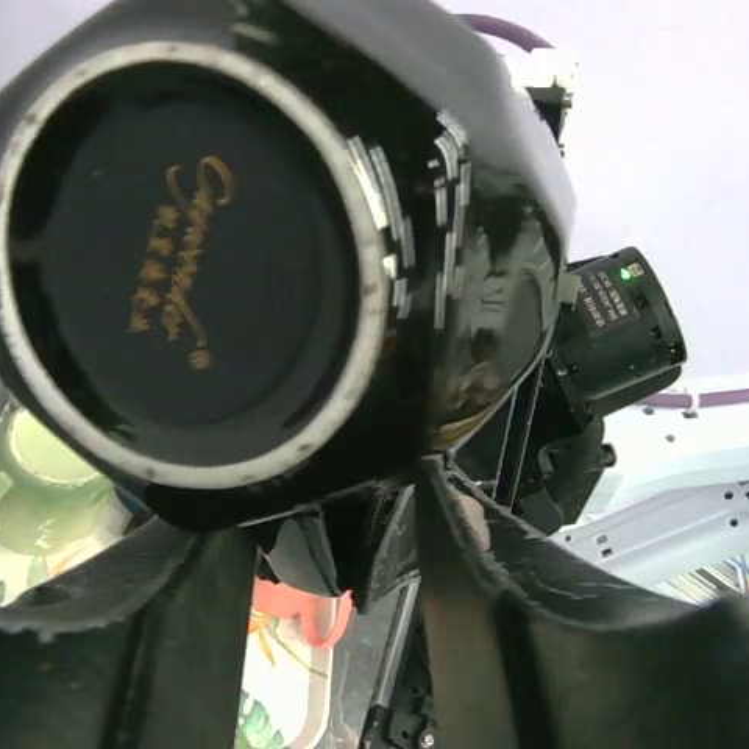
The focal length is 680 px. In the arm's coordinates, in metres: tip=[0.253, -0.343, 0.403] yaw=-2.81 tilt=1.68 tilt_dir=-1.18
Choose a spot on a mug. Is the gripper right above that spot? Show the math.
Mug: at (33, 506)
Going straight down, the gripper lands: below the image
Gap right in the image ~ -0.061 m
Gap up in the image ~ 0.168 m
Image right, in the arm's axes = (cos(yaw), sin(yaw)) = (cos(-2.81), sin(-2.81)) = (-0.946, -0.326)
Image up, in the arm's axes = (-sin(yaw), cos(yaw)) = (0.326, -0.946)
Move = gap right * image right + gap up * image up = -0.061 * (-0.946, -0.326) + 0.168 * (0.326, -0.946) = (0.112, -0.139) m
New position = tip + move = (0.253, -0.343) + (0.112, -0.139) = (0.365, -0.482) m
Distance to move = sqrt(0.112**2 + (-0.139)**2) = 0.179 m
Lined up (within 0.02 m)? 0.179 >= 0.02, so no
